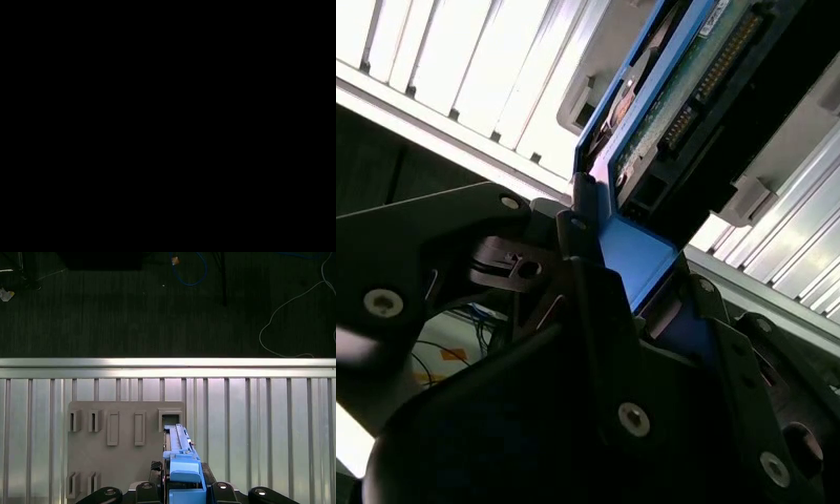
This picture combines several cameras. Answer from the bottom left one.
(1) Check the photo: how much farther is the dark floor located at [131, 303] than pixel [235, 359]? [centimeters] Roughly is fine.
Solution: Looks like 82 centimeters.
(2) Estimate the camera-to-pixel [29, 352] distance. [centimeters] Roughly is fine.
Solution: Roughly 118 centimeters.
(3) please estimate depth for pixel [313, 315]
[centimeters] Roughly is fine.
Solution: Maybe 126 centimeters.
